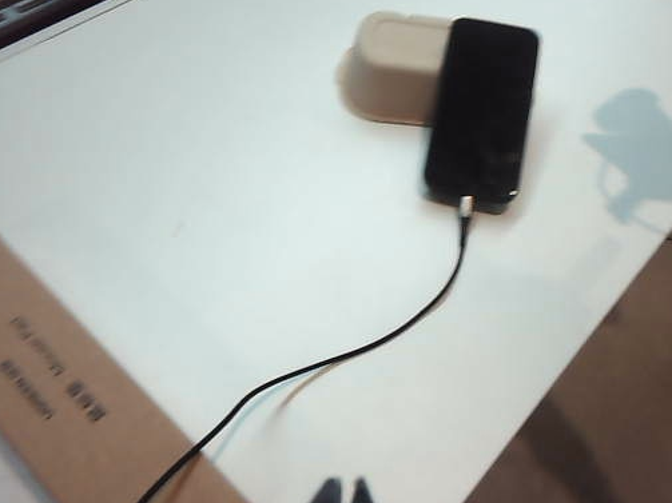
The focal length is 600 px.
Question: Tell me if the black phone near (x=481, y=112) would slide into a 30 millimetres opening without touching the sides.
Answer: nope

